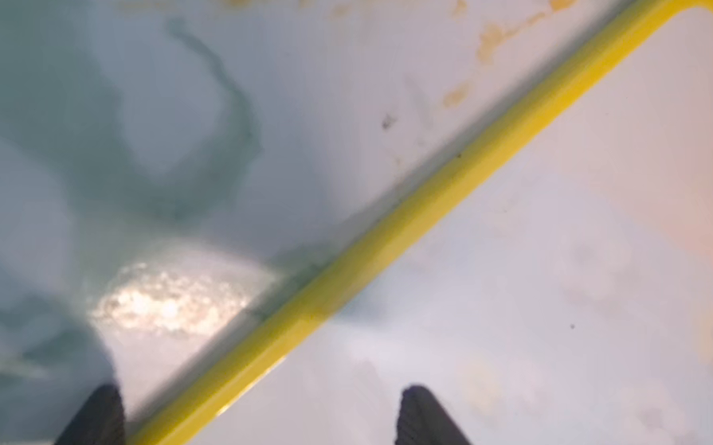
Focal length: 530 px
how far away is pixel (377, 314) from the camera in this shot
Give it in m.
0.120 m.

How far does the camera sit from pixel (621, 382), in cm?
19.1 cm.

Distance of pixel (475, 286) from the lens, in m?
0.133 m.

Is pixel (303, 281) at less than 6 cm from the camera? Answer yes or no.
No.

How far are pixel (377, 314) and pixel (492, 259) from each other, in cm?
3.0 cm.

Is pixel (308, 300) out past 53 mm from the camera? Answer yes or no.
Yes.

